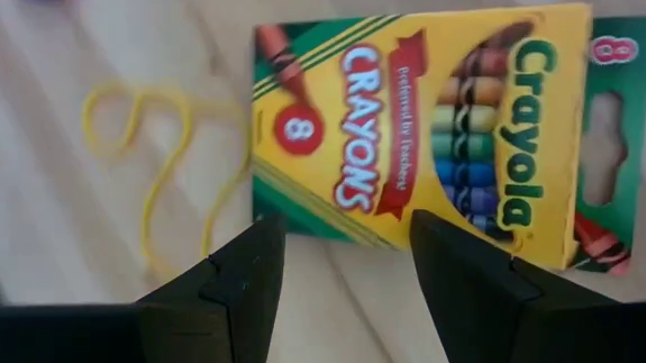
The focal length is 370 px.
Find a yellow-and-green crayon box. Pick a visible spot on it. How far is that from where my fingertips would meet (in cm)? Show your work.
Where the fingertips would meet: pixel (357, 231), depth ≈ 10.9 cm
Yellow-and-green crayon box: pixel (417, 115), depth ≈ 11.3 cm
Forward = object depth - fingertip depth = 11.3 - 10.9 = 0.4 cm
Right of the fingertips ≈ 1.9 cm
Down from the fingertips ≈ -3.5 cm
Distance = sqrt(forward^2 + right^2 + down^2) = sqrt(0.4^2 + 1.9^2 + (-3.5)^2) = 4.0 cm
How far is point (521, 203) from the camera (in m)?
0.11
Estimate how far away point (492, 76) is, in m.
0.10
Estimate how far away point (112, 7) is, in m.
0.17
